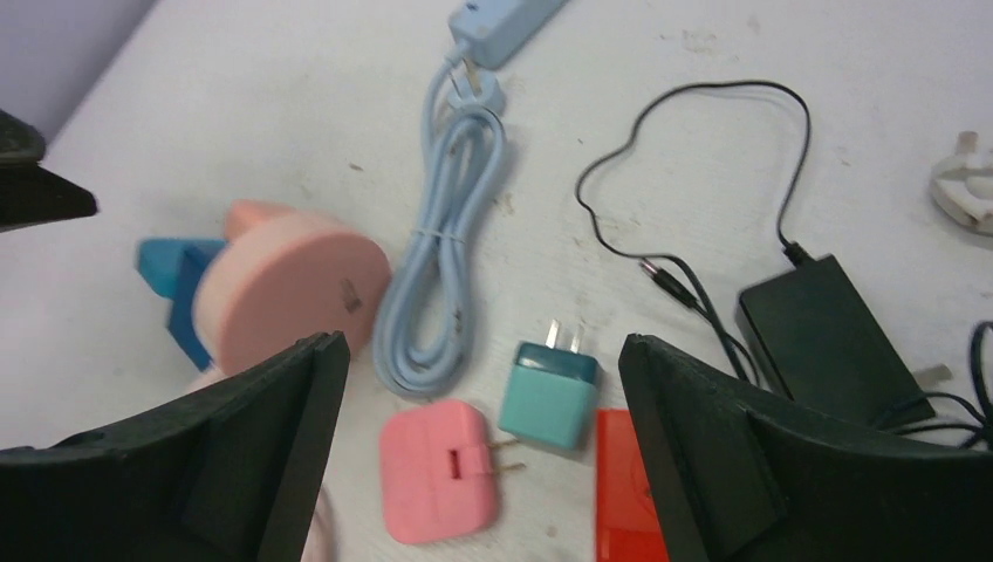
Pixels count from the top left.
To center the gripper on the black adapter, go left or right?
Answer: right
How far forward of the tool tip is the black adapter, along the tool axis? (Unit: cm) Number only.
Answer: 2.2
